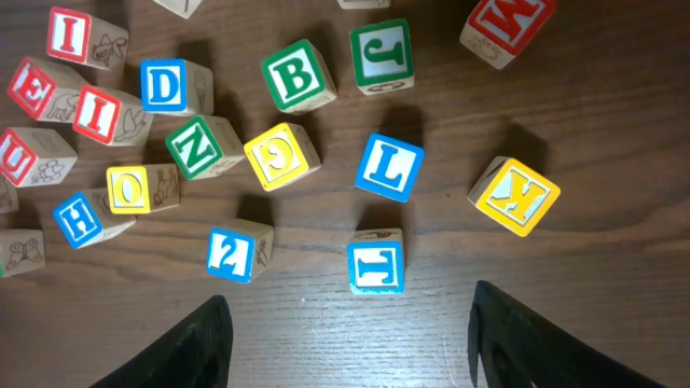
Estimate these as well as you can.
In the camera image, which one lacks the other on its right side: the blue-lettered cube at 391,160 or the yellow cube at 281,152?
Answer:
the blue-lettered cube
In the picture, if the blue-lettered cube at 391,160 slid a little to the left, would the sideways gap between the blue-lettered cube at 391,160 and the yellow cube at 281,152 widen?
Answer:
no
